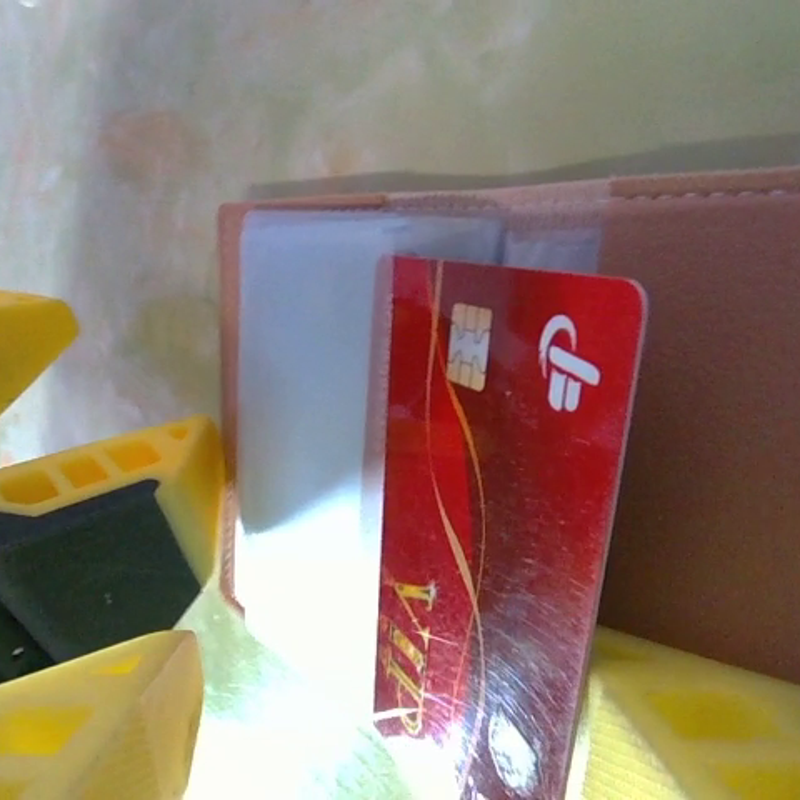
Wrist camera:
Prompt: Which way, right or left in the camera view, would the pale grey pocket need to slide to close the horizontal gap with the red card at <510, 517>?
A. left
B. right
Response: B

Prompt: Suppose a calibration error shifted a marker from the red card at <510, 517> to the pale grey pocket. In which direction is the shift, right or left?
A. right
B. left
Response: B

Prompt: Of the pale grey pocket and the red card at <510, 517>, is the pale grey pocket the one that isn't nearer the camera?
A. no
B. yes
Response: B

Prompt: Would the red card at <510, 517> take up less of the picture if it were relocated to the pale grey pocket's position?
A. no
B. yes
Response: B

